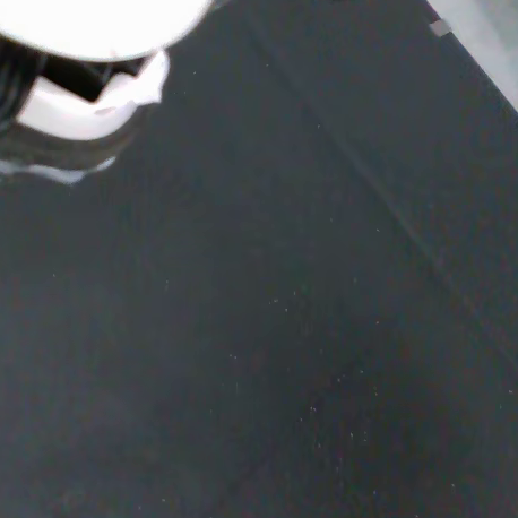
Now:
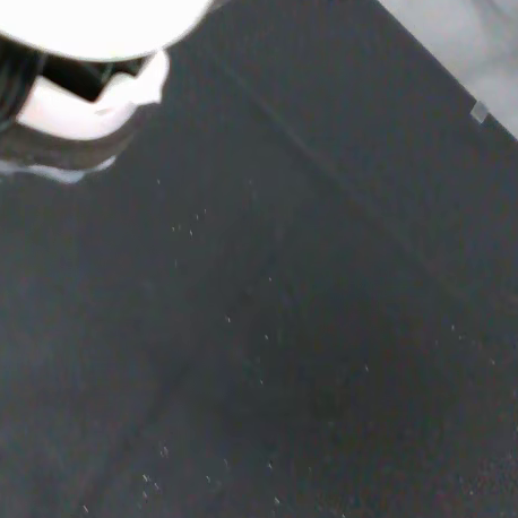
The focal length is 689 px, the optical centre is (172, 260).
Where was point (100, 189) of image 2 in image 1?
[204, 253]
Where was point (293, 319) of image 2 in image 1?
[385, 422]
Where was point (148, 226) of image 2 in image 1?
[247, 298]
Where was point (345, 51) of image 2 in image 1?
[467, 141]
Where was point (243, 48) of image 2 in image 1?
[364, 125]
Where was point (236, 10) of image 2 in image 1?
[362, 87]
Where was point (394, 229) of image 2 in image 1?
[500, 337]
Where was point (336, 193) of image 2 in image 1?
[443, 291]
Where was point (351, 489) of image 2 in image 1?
out of view
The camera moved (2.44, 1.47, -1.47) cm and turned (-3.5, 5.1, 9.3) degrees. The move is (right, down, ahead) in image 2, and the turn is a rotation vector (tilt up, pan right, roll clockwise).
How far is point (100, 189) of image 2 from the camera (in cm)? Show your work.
In image 1: (204, 253)
Lens distortion: small
With the camera's turn undone = (204, 253) rotated by (3.5, -5.1, -9.3) degrees = (138, 211)
Parallax in x = 138 - 100 = 38 px
Pixels from centre = 138 - 172 = -34 px
Depth = (focal length · move right - pixels from centre · move ahead) / parallax = (689 · 2.44 - (-34) · (-1.47)) / 38 = (1681.16 - 49.98) / 38 = 1631.18 / 38 = 42.9 cm
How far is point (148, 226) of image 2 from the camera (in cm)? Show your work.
In image 1: (247, 298)
Lens distortion: small
With the camera's turn undone = (247, 298) rotated by (3.5, -5.1, -9.3) degrees = (187, 248)
Parallax in x = 187 - 148 = 39 px
Pixels from centre = 187 - 172 = 15 px
Depth = (focal length · move right - pixels from centre · move ahead) / parallax = (689 · 2.44 - 15 · (-1.47)) / 39 = (1681.16 - (-22.05)) / 39 = 1703.21 / 39 = 43.7 cm
